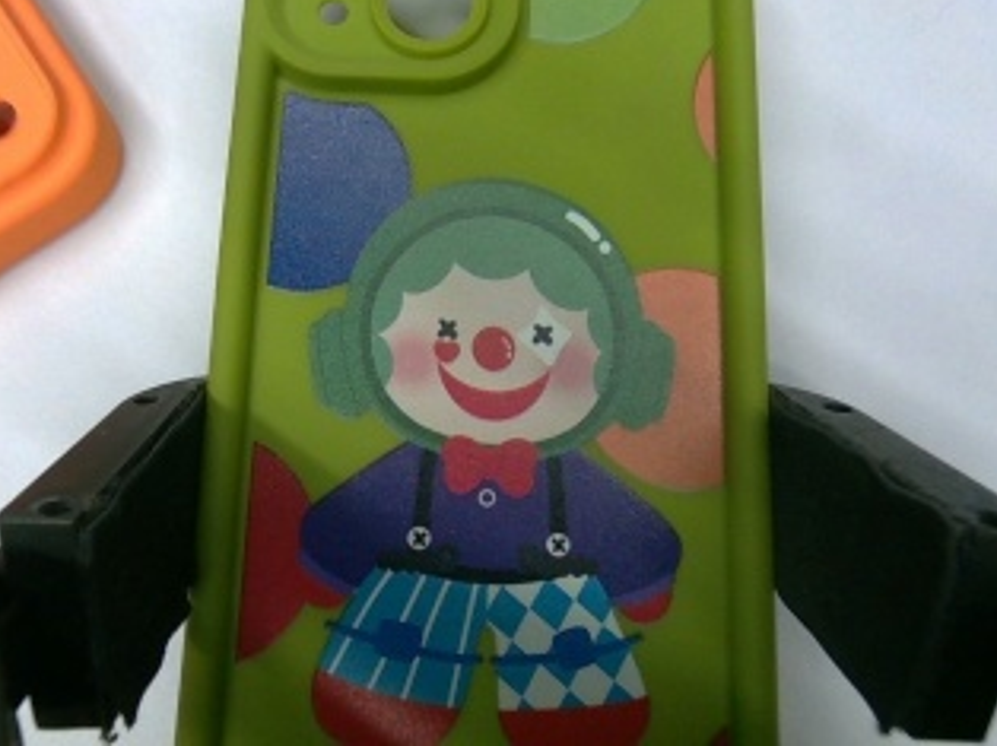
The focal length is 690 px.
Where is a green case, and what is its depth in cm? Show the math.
Position in the image: (487, 579)
Opposite edges: (211, 365), (763, 365)
Size in pixels = 763 - 211 = 552 px
True size ~ 6.6 cm
Depth = focal length * true size / size in pixels = 690 * 6.6 / 552 = 8.2 cm
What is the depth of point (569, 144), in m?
0.086
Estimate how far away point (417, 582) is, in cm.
7.9
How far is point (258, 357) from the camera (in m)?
0.085
